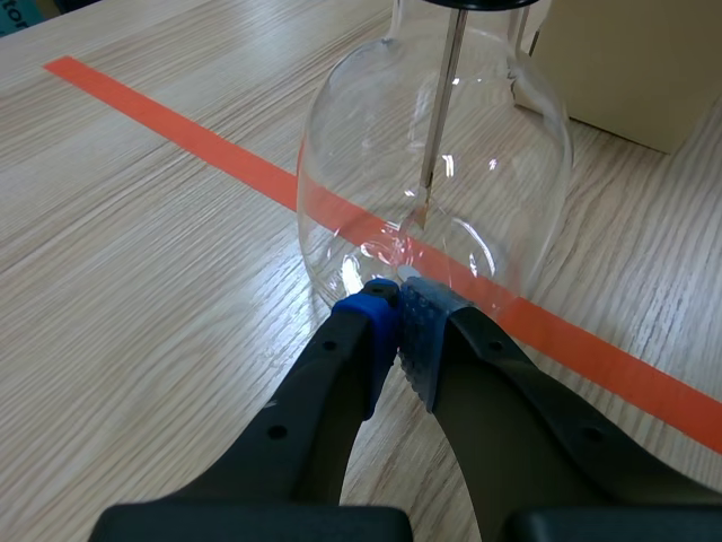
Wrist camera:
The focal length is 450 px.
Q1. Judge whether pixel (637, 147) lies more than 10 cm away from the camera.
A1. Yep.

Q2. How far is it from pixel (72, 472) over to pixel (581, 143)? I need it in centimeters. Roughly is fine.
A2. 29 cm.

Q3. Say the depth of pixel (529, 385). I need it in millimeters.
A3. 78 mm.

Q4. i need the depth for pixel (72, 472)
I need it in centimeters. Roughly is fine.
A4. 15 cm.

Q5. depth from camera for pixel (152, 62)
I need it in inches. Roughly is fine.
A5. 12 in.

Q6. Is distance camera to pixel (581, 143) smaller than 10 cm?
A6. Nope.

